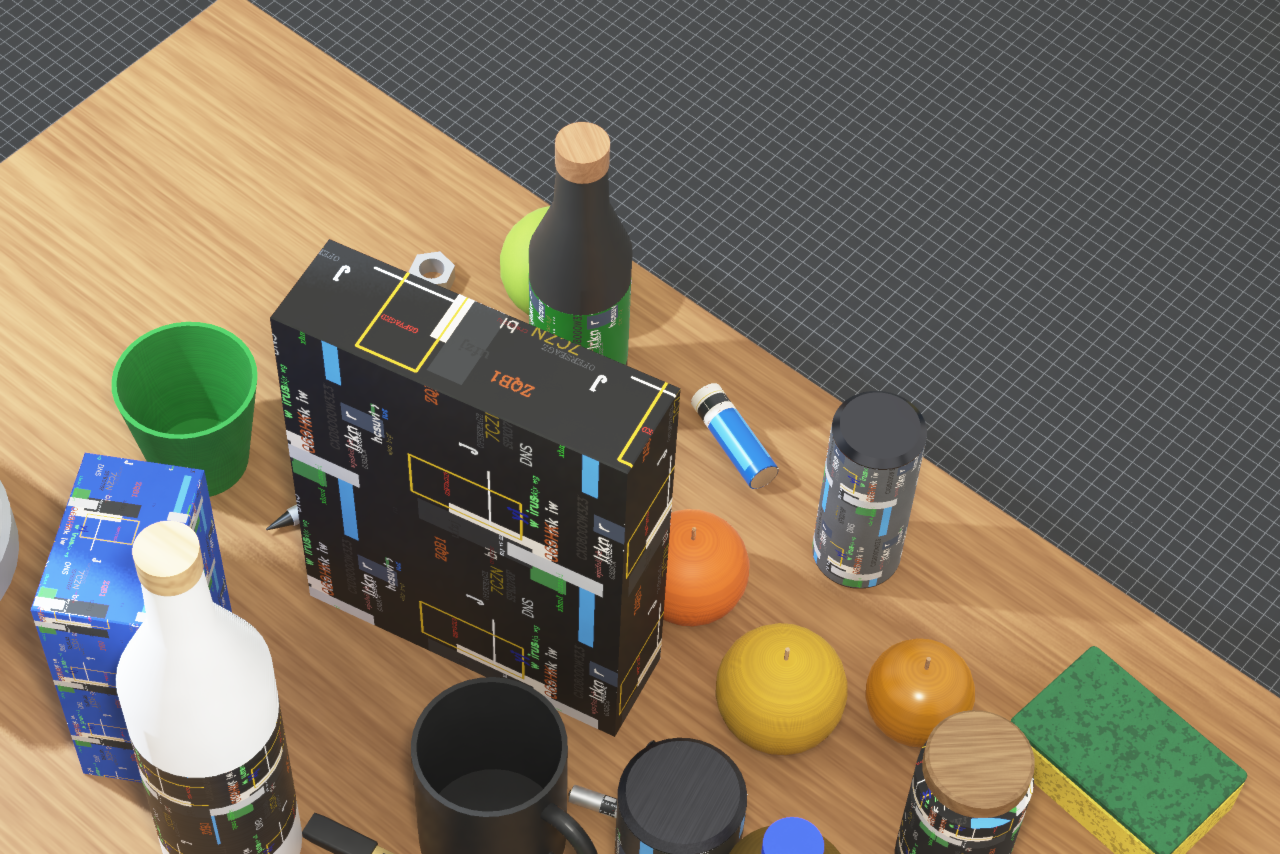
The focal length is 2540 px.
The jar at pixel (x=968, y=788) from the cup at pixel (x=190, y=399), distance (feet)?
Close to 1.8 feet.
Estimate depth: the spot at (x=787, y=761). Report lengths in feet.
It's 4.7 feet away.
Depth ordering question: the jar at pixel (x=968, y=788) in front of the cup at pixel (x=190, y=399) relative to the camera?
Yes
In this picture, how far from the camera is the can at pixel (x=868, y=488) (feet)?
4.6 feet, roughly.
